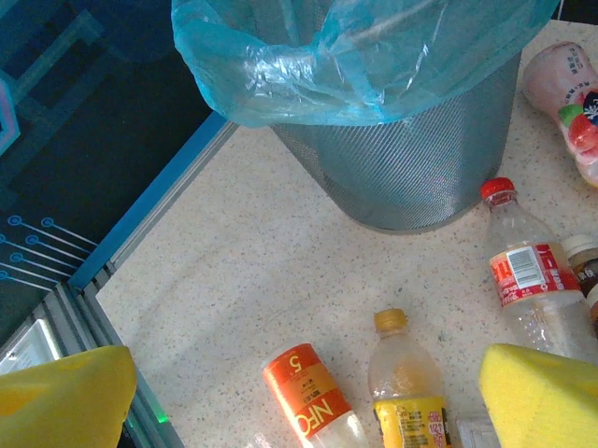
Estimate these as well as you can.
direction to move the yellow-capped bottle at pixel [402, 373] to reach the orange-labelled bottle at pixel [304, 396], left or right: left
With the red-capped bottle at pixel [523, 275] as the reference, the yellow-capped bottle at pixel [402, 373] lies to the left in the picture.
